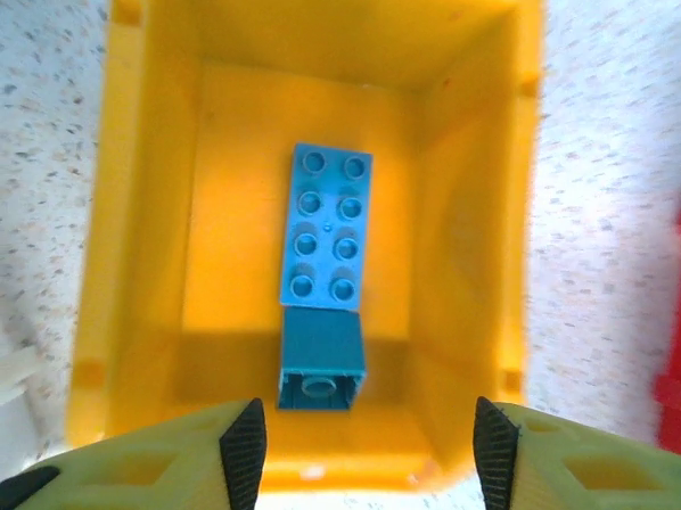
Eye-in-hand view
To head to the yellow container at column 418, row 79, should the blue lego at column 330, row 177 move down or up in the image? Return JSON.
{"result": "up"}
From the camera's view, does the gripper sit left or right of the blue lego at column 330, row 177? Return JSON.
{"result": "right"}
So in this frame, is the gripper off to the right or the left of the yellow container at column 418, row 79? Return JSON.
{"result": "left"}
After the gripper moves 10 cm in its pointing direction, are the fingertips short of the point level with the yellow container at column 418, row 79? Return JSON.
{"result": true}
